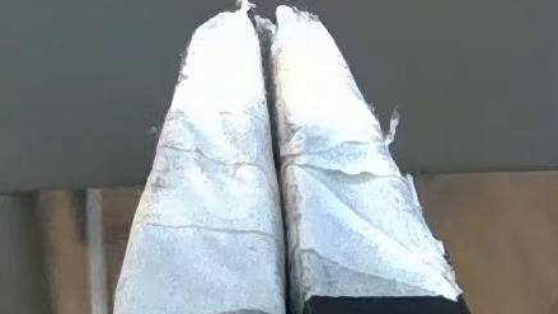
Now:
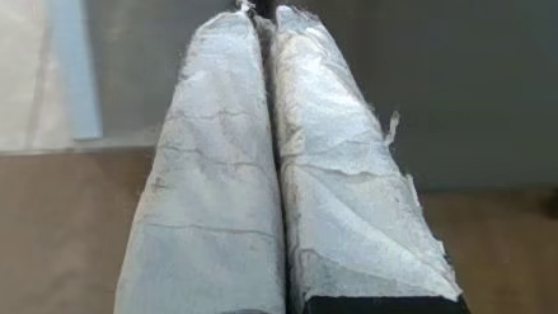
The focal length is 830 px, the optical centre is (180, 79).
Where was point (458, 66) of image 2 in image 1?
out of view
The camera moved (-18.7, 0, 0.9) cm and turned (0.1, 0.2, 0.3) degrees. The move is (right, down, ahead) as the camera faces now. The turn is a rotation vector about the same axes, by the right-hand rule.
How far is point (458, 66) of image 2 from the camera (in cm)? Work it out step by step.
Match in image 1: out of view, so can't triangulate
Depth by eye ≈ 29.6 cm
